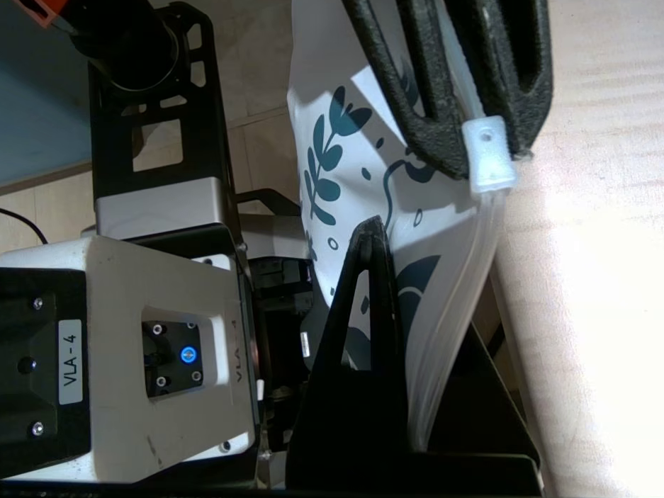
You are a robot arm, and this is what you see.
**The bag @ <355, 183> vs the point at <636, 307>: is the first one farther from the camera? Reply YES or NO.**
NO.

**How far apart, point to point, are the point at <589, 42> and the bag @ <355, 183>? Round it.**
Around 9 inches.

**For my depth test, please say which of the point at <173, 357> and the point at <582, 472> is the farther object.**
The point at <173, 357>.

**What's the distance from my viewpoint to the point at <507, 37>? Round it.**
Around 3 inches.

